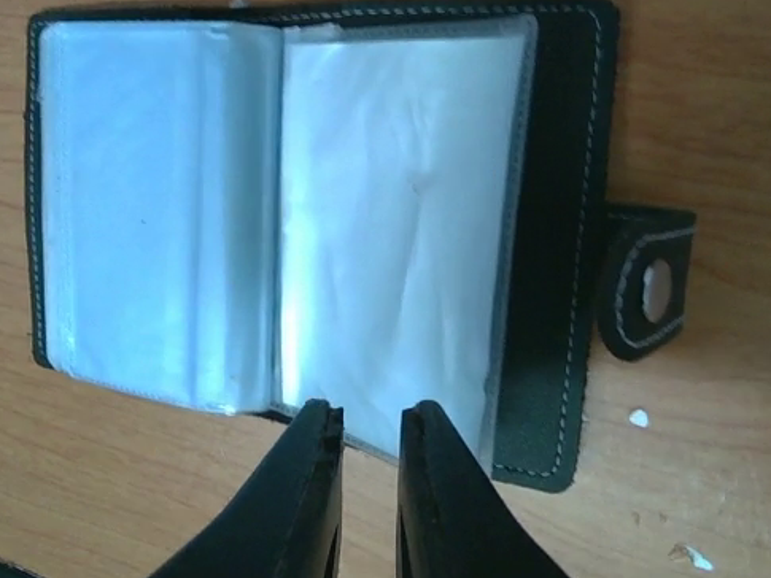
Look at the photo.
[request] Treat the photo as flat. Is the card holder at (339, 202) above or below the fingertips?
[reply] Above.
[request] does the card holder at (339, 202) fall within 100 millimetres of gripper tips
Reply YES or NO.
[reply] YES.
